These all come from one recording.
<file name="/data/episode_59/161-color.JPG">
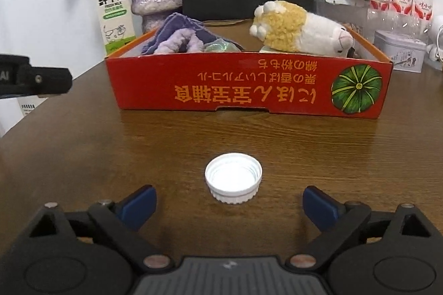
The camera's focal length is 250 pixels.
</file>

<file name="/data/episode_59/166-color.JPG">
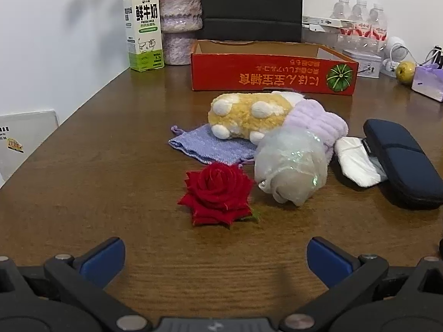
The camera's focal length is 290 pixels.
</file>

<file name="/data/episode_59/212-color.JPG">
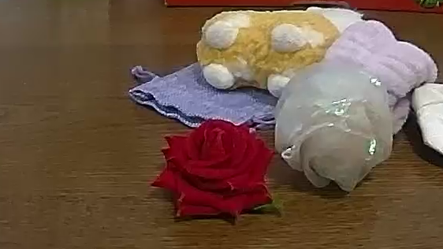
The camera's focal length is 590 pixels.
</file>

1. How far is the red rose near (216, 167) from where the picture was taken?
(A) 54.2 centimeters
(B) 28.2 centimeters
B
